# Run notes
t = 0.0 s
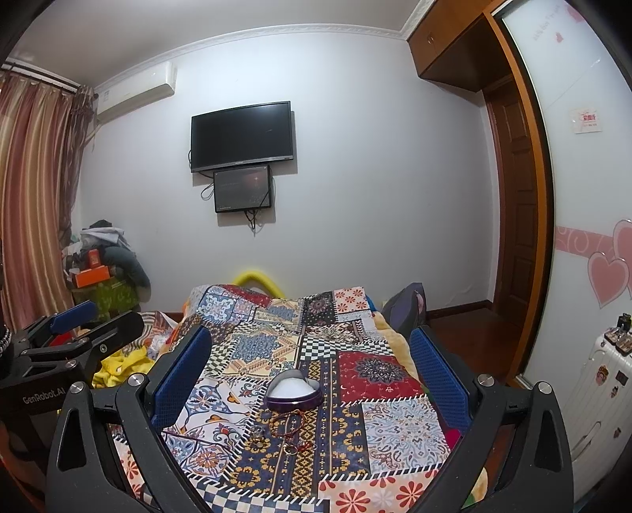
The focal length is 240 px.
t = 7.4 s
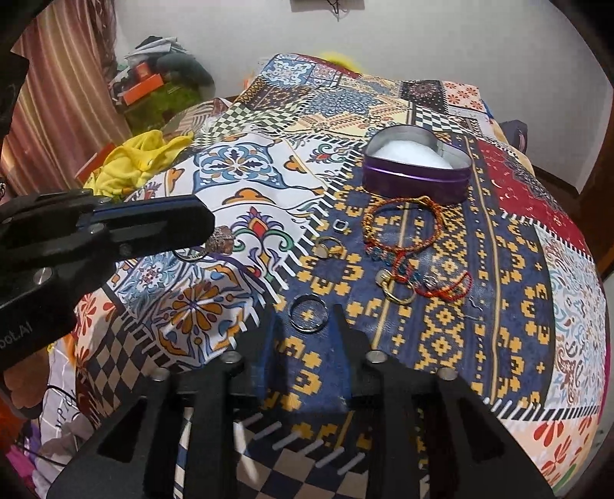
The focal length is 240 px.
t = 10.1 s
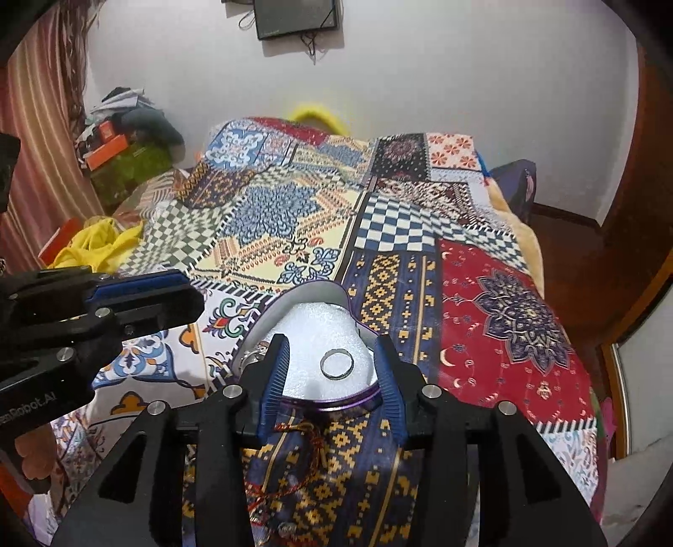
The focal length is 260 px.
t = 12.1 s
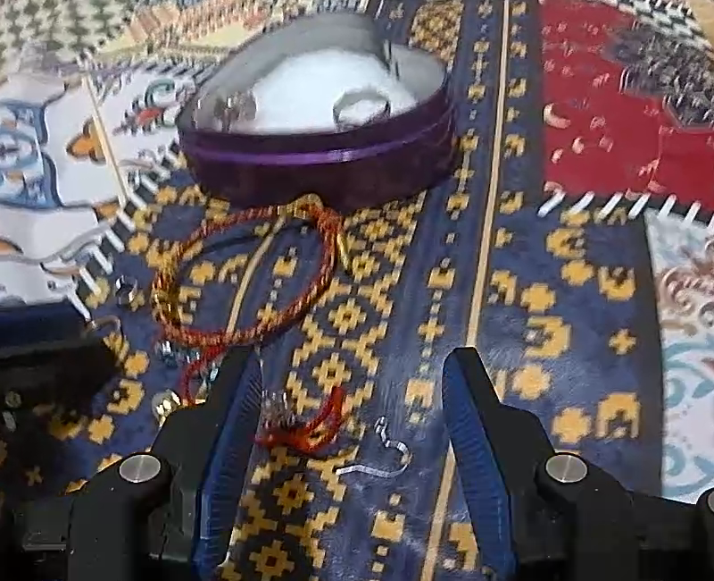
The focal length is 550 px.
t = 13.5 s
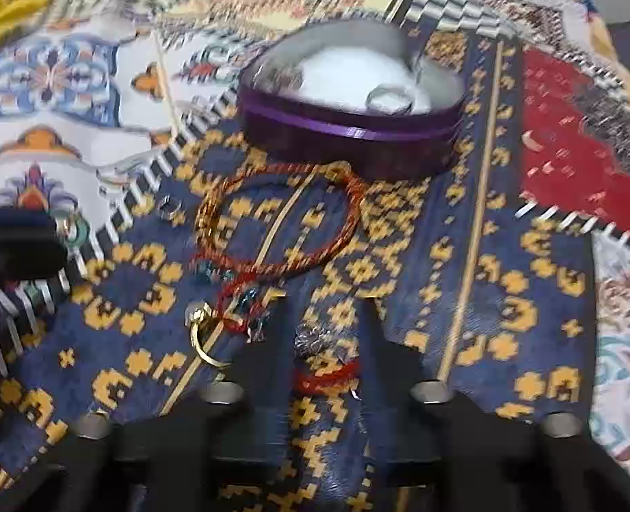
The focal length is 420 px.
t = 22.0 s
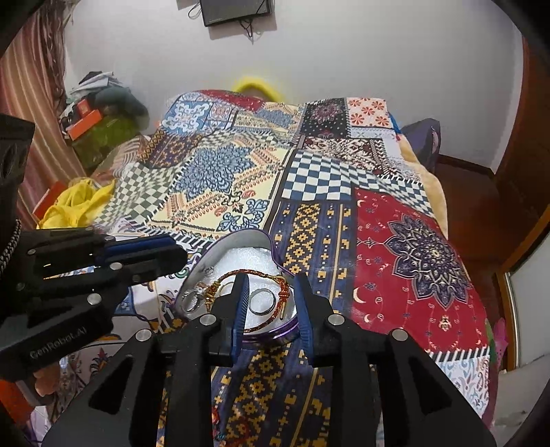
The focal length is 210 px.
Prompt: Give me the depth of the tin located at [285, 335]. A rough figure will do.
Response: 13 cm

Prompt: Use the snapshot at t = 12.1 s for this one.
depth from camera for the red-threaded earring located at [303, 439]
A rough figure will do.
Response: 14 cm

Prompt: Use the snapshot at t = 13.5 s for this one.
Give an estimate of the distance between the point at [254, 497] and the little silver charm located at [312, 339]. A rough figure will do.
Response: 5 cm

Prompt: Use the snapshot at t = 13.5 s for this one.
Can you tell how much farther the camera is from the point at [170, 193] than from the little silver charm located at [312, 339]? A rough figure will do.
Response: 4 cm

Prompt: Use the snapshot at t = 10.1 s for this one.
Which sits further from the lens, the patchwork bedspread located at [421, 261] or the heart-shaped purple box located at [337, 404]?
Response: the patchwork bedspread

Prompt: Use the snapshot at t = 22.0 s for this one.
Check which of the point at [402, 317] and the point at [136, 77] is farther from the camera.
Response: the point at [136, 77]

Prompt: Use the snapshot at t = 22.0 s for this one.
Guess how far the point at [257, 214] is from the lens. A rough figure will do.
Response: 24 cm

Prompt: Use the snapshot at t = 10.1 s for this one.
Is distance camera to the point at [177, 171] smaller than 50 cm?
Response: no

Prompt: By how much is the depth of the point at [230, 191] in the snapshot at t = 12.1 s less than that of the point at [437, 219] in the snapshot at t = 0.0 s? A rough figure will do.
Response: 148 cm

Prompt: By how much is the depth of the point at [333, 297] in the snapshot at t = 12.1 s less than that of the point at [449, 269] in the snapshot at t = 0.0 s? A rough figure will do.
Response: 160 cm

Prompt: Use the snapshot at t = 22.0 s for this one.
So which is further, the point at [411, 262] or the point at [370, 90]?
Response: the point at [370, 90]

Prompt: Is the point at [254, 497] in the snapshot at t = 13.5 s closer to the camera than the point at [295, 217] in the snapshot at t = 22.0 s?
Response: yes

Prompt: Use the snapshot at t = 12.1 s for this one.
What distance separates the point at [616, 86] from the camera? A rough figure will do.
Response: 21 cm

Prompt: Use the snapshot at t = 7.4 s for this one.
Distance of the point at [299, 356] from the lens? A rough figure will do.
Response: 11 cm

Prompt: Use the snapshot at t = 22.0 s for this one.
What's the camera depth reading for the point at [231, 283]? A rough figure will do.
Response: 17 cm

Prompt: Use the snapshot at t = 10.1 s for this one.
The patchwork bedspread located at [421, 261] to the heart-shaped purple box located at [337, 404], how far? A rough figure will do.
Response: 16 cm

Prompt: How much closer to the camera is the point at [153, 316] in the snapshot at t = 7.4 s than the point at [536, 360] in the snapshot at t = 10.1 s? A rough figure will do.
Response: 2 cm

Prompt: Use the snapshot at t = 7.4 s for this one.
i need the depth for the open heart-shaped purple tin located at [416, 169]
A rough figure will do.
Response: 15 cm

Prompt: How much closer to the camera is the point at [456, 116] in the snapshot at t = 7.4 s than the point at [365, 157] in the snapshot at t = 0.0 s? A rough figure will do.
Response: 112 cm

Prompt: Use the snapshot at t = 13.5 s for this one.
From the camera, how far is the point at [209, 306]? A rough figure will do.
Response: 14 cm

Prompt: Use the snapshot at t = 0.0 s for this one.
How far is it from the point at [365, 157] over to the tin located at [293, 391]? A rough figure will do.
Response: 158 cm

